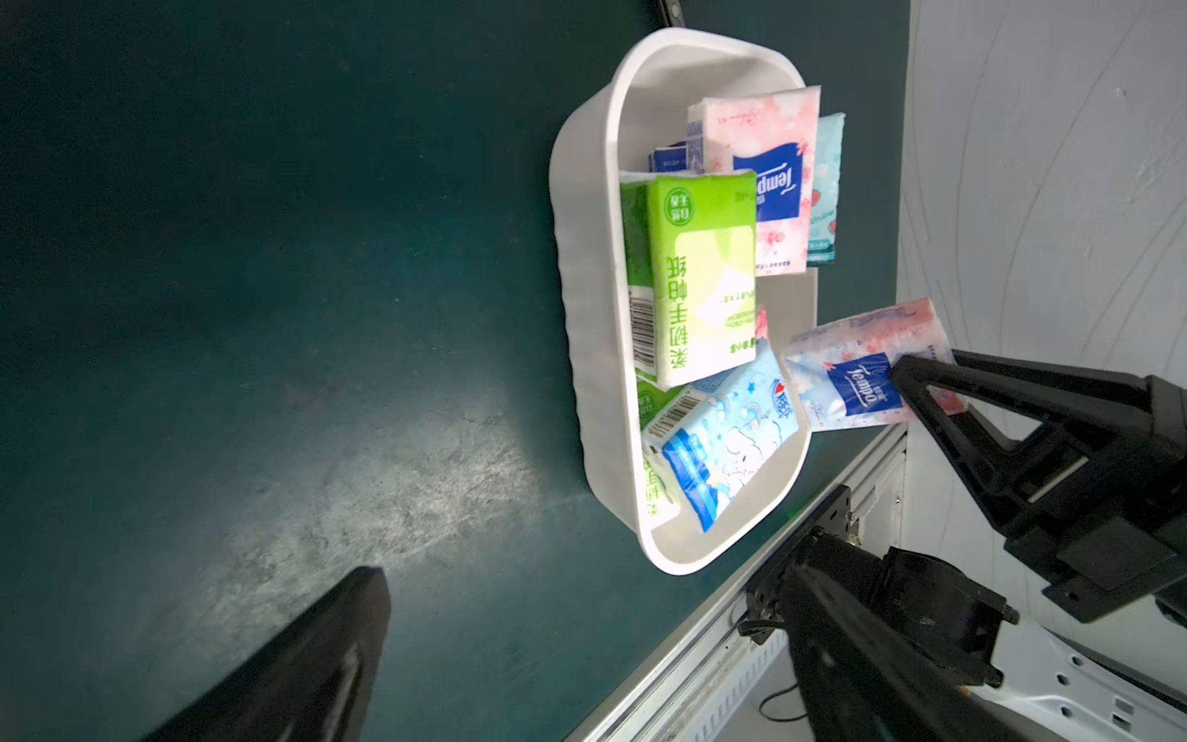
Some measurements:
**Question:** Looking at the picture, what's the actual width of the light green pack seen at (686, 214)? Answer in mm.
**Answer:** 51 mm

